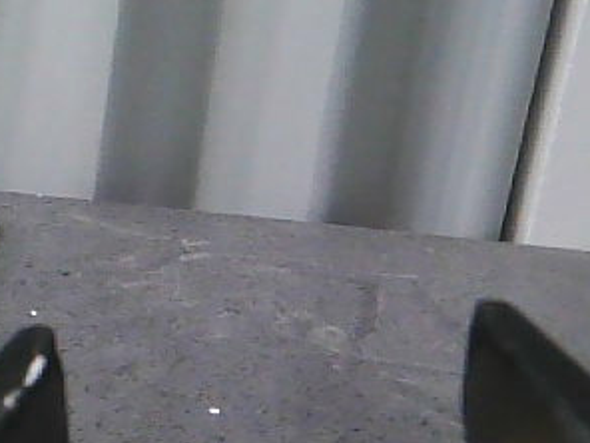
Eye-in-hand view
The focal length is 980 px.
- Give the depth of point 505,398 relative to the camera.
- 101 millimetres
- Given point 90,416 and point 345,82, return the one farther from the camera.
- point 345,82
- Based on this photo, what's the distance between point 395,442 and point 102,404?
- 157 millimetres
- Estimate the distance from the camera to point 256,222.
- 757 millimetres
- Is point 409,368 more distant from the camera than 1000 millimetres?
- no
- Point 395,442 is how far from the camera?
- 540 millimetres
- Checking: how far is point 102,404 from my camera right now?
- 531 millimetres
